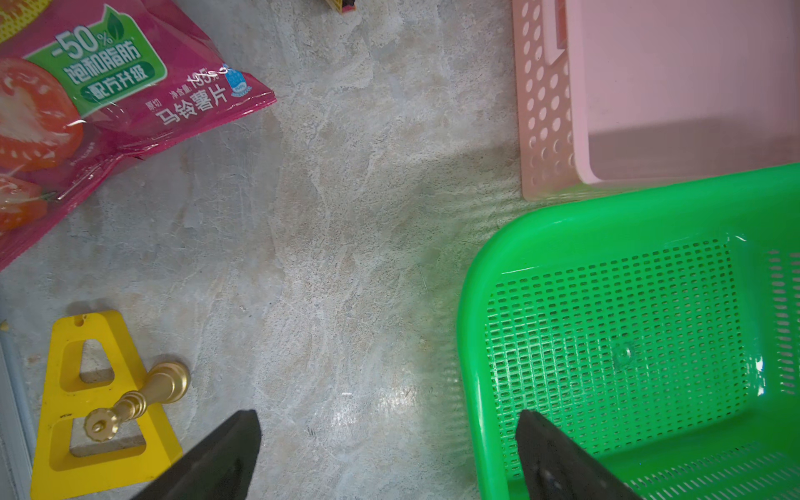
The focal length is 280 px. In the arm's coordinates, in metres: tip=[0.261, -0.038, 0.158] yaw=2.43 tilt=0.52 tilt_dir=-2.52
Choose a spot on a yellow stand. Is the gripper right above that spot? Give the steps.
Yellow stand: pixel (68, 476)
Where the gripper would land: (367, 327)
Offset right in the picture ≈ -0.218 m
Offset up in the picture ≈ -0.094 m
Picture right, in the arm's axes = (cos(yaw), sin(yaw)) = (cos(2.43), sin(2.43)) = (-0.757, 0.653)
Picture up, in the arm's axes = (-sin(yaw), cos(yaw)) = (-0.653, -0.757)
Move = offset right × picture right + offset up × picture up = -0.218 × (-0.757, 0.653) + (-0.094) × (-0.653, -0.757) = (0.226, -0.071) m
Goal = tip + move = (0.261, -0.038) + (0.226, -0.071) = (0.487, -0.109) m
Length of the move = √(0.226² + (-0.071)²) = 0.237 m
Lined up (within 0.02 m)? 0.237 ≥ 0.02, so no
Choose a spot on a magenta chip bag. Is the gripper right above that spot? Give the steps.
Magenta chip bag: pixel (118, 80)
Where the gripper would land: (367, 327)
Offset right in the picture ≈ -0.150 m
Offset up in the picture ≈ 0.153 m
Picture right, in the arm's axes = (cos(yaw), sin(yaw)) = (cos(2.43), sin(2.43)) = (-0.757, 0.653)
Picture up, in the arm's axes = (-sin(yaw), cos(yaw)) = (-0.653, -0.757)
Move = offset right × picture right + offset up × picture up = -0.150 × (-0.757, 0.653) + 0.153 × (-0.653, -0.757) = (0.014, -0.214) m
Goal = tip + move = (0.261, -0.038) + (0.014, -0.214) = (0.275, -0.252) m
Length of the move = √(0.014² + (-0.214)²) = 0.214 m
Lined up (within 0.02 m)? 0.214 ≥ 0.02, so no
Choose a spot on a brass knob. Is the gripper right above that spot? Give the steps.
Brass knob: pixel (165, 388)
Where the gripper would land: (367, 327)
Offset right in the picture ≈ -0.149 m
Offset up in the picture ≈ -0.034 m
Picture right, in the arm's axes = (cos(yaw), sin(yaw)) = (cos(2.43), sin(2.43)) = (-0.757, 0.653)
Picture up, in the arm's axes = (-sin(yaw), cos(yaw)) = (-0.653, -0.757)
Move = offset right × picture right + offset up × picture up = -0.149 × (-0.757, 0.653) + (-0.034) × (-0.653, -0.757) = (0.135, -0.072) m
Goal = tip + move = (0.261, -0.038) + (0.135, -0.072) = (0.396, -0.110) m
Length of the move = √(0.135² + (-0.072)²) = 0.153 m
Lined up (within 0.02 m)? 0.153 ≥ 0.02, so no
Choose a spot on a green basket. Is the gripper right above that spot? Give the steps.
Green basket: pixel (629, 309)
Where the gripper would land: (367, 327)
Offset right in the picture ≈ 0.249 m
Offset up in the picture ≈ 0.011 m
Picture right, in the arm's axes = (cos(yaw), sin(yaw)) = (cos(2.43), sin(2.43)) = (-0.757, 0.653)
Picture up, in the arm's axes = (-sin(yaw), cos(yaw)) = (-0.653, -0.757)
Move = offset right × picture right + offset up × picture up = 0.249 × (-0.757, 0.653) + 0.011 × (-0.653, -0.757) = (-0.196, 0.154) m
Goal = tip + move = (0.261, -0.038) + (-0.196, 0.154) = (0.065, 0.116) m
Length of the move = √((-0.196)² + 0.154²) = 0.249 m
Lined up (within 0.02 m)? 0.249 ≥ 0.02, so no
